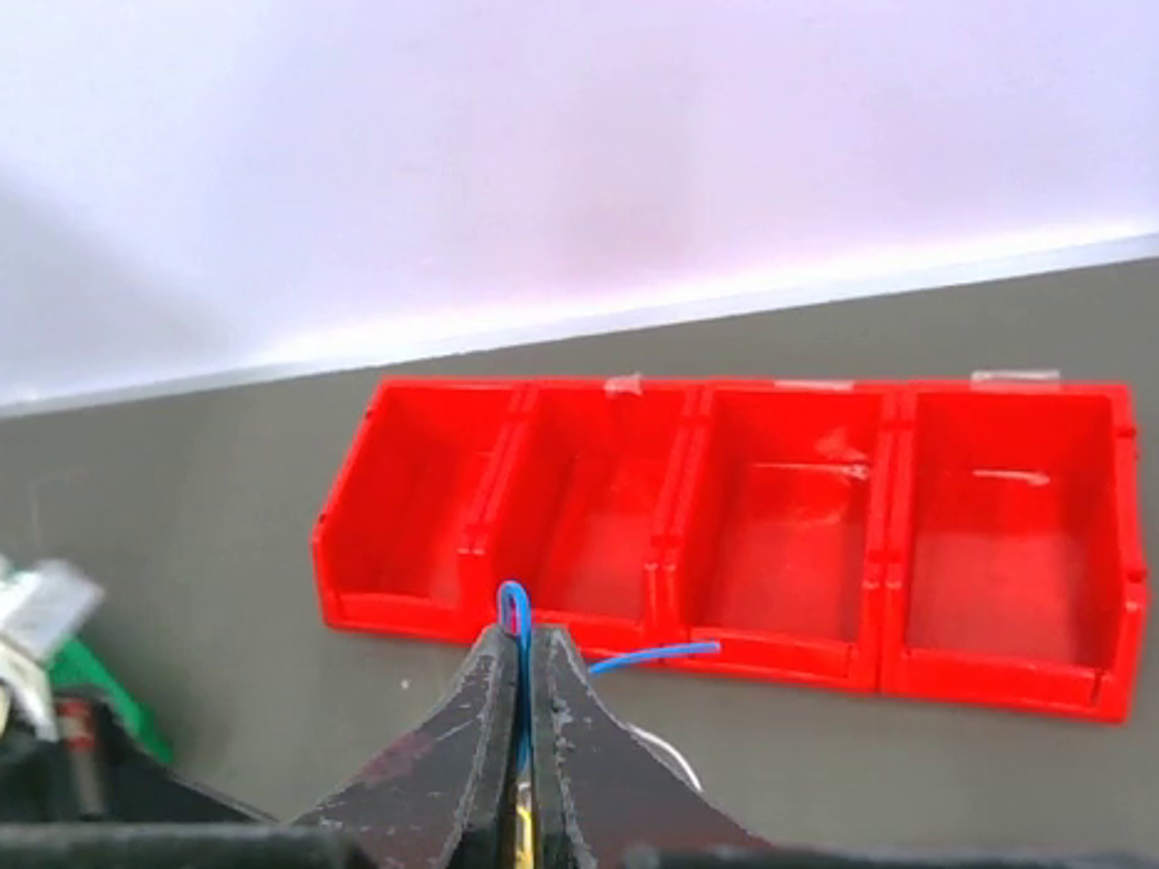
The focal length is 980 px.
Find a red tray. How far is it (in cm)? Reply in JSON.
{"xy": [902, 540], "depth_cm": 52.1}
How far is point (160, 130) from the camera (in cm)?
71.2
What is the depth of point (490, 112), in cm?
67.4
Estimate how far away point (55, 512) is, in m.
0.867
